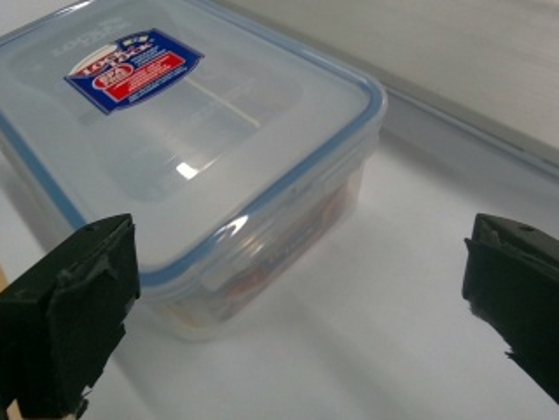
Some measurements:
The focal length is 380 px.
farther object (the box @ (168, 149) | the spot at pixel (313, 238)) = spot at pixel (313, 238)
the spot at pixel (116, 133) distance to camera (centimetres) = 15.3
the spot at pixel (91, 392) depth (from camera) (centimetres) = 15.8
